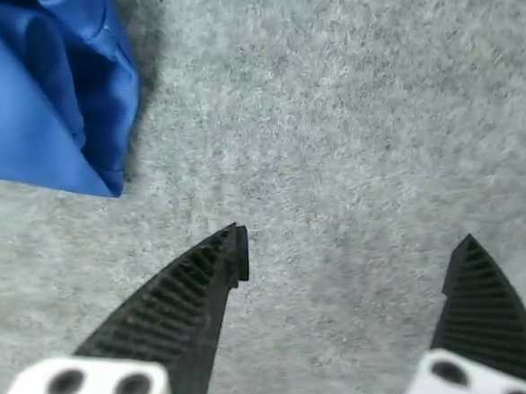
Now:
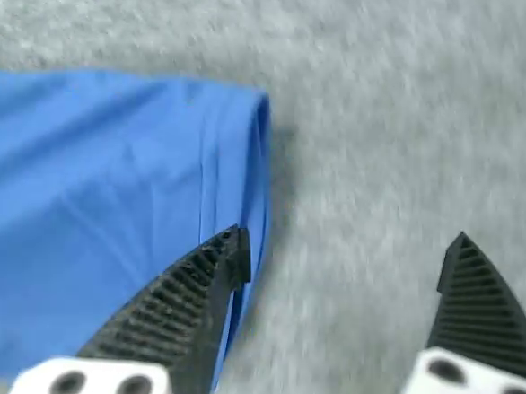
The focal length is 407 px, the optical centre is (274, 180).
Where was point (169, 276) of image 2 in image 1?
on the gripper
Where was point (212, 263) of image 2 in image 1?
on the gripper
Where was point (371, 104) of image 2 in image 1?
out of view
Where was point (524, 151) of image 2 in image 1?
out of view
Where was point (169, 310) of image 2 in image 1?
on the gripper
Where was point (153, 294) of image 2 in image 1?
on the gripper
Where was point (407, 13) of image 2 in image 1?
out of view
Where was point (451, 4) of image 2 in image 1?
out of view
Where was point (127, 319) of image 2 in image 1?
on the gripper
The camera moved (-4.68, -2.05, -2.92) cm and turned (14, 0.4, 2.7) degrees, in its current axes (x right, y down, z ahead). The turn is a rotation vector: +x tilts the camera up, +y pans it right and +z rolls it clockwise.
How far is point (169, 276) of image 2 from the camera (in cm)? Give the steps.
In image 1: it moves with the camera, so can't triangulate
Depth ≈ 10.4 cm
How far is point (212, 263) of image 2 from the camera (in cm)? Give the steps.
In image 1: it moves with the camera, so can't triangulate
Depth ≈ 11.5 cm
